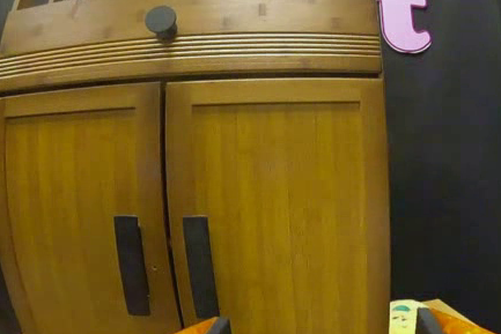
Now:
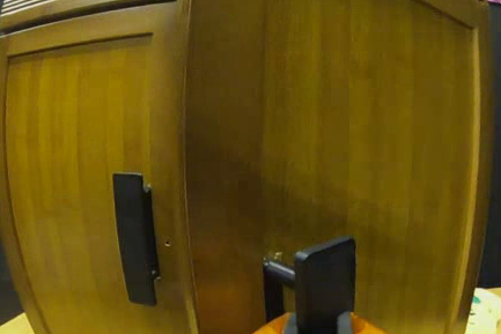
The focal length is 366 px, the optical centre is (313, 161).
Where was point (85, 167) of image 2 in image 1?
[83, 211]
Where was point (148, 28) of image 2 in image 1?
[131, 103]
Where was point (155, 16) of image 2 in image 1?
[137, 94]
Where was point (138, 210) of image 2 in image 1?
[135, 244]
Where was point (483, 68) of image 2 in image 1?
[378, 127]
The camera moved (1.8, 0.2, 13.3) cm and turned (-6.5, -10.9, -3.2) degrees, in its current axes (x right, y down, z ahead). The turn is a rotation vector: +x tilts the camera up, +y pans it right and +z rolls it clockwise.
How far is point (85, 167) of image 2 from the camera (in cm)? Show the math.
Match in image 1: (83, 211)
Lens distortion: too large to triangulate
Estimated depth ≈ 32.9 cm
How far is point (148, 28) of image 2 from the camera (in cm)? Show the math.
Match in image 1: (131, 103)
Lens distortion: too large to triangulate
Estimated depth ≈ 30.5 cm
